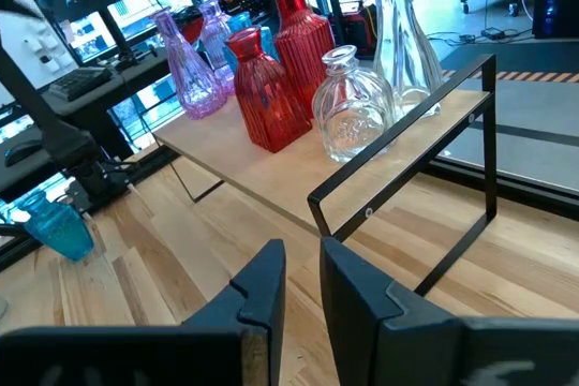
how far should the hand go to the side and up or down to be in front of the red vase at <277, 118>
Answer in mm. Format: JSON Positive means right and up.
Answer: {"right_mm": -2, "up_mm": 5}
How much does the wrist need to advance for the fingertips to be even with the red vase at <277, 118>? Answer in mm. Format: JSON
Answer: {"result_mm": 246}
